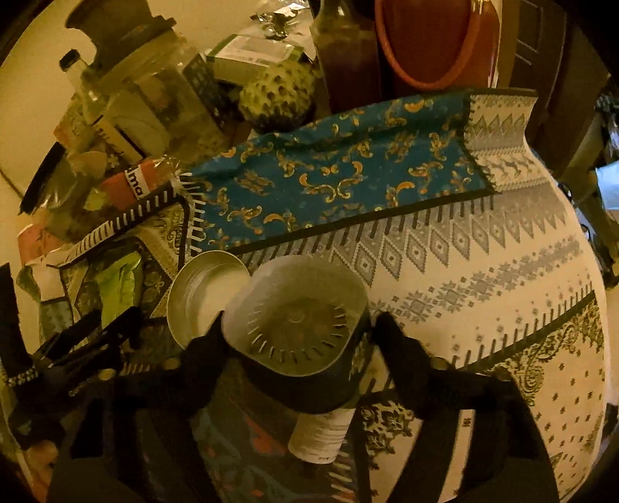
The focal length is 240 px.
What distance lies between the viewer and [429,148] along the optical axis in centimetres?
16.8

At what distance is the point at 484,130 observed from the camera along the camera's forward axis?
0.15 metres

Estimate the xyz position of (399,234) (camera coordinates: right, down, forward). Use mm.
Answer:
(64, -14, 148)

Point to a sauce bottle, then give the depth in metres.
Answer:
(348, 58), 0.157 metres

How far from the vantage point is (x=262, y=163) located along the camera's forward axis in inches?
7.89

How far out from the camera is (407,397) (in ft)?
0.22

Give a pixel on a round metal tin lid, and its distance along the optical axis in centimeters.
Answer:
(201, 294), 16.6 centimeters

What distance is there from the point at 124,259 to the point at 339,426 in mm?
237

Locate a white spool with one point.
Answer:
[321, 437]

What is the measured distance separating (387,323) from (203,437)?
0.15 meters

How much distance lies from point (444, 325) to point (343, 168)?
0.459ft

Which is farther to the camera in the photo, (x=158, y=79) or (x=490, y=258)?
(x=158, y=79)

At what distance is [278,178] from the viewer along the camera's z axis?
0.20 m

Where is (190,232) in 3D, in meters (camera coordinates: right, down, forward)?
(-0.106, -0.022, 0.205)

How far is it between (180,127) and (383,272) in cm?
24.7

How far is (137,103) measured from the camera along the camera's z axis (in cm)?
17.2

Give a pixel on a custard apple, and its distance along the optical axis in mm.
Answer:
(279, 97), 187 mm

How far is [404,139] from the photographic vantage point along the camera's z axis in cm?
17.4

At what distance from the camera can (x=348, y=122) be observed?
17.1 centimetres

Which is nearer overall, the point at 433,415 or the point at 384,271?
the point at 433,415

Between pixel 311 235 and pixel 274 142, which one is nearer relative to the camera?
pixel 311 235
